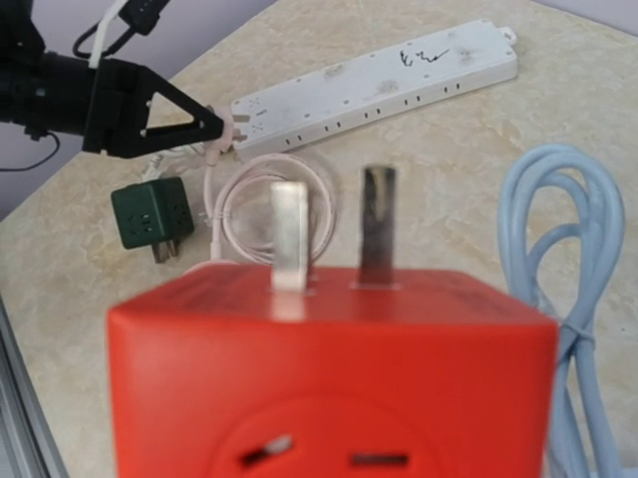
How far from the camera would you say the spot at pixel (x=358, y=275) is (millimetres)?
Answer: 93 millimetres.
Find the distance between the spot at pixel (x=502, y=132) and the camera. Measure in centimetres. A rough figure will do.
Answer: 45 centimetres.
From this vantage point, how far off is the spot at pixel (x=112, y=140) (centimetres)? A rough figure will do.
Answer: 33 centimetres.
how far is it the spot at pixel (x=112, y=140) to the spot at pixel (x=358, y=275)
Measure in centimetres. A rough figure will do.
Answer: 29 centimetres.
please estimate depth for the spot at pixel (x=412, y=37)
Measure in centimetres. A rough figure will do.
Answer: 58 centimetres.
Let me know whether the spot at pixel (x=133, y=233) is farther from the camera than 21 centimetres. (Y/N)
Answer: Y.
